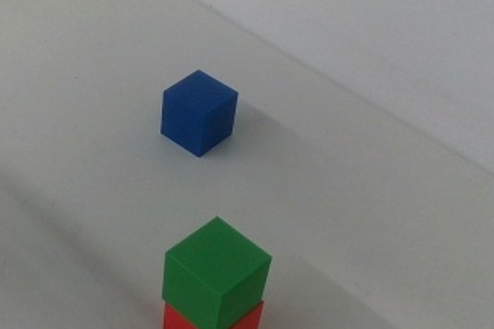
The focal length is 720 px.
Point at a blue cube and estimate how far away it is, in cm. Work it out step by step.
Position in the image: (199, 114)
Edge pixels: (164, 90), (231, 134)
Size in the image = √((231 - 164)² + (134 - 90)²) = 80 px
Real size ≈ 7.8 cm
Distance = focal length · real size / size in the image = 720 · 7.8 / 80 = 70.2 cm
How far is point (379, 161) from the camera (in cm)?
69.0
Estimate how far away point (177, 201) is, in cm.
64.0
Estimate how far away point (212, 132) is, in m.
0.68
